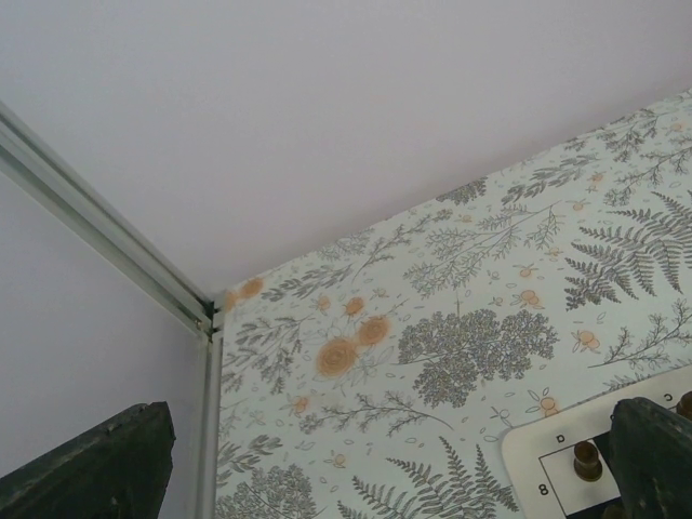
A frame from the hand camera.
Operator: does the surface at (420, 414) sit closer to the lens than the surface at (150, 285) does
A) No
B) Yes
Robot: B
Operator: What is the depth value of the surface at (374, 354)?
A) 41.3 centimeters
B) 77.2 centimeters
Robot: A
Operator: Give me the range from the camera to the surface at (603, 176).
A) 43.3 centimeters
B) 20.0 centimeters
Robot: A
